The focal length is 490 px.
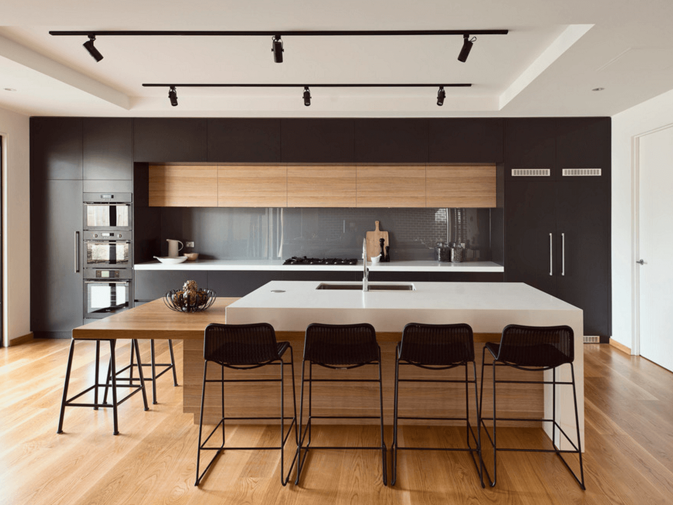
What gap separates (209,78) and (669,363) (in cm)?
509

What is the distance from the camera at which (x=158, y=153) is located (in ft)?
18.7

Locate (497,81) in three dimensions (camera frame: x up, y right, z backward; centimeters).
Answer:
(166, 157, -480)

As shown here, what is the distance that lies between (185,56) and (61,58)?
1085 mm

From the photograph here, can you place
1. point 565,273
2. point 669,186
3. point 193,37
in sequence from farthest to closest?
point 565,273
point 669,186
point 193,37

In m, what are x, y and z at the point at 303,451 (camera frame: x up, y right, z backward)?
(-1.21, -0.20, -2.96)

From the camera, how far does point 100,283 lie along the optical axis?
576cm

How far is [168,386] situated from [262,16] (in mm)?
3011

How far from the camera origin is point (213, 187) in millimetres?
6035

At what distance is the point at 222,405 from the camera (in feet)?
10.1

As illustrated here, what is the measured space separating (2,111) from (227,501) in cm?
501

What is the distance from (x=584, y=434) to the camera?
3.14 m

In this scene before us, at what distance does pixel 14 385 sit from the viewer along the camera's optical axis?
407 centimetres

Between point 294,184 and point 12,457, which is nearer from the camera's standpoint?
point 12,457

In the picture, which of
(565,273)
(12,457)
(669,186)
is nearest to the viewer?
(12,457)

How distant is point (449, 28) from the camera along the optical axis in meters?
3.36

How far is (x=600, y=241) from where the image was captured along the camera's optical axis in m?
5.67

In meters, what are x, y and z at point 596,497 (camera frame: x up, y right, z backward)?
(-1.22, 1.30, -2.47)

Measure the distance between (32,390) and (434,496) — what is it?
11.0ft

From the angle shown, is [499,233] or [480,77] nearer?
[480,77]

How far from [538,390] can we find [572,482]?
736mm

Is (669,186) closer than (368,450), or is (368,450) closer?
(368,450)

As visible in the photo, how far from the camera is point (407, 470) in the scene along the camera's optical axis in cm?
275
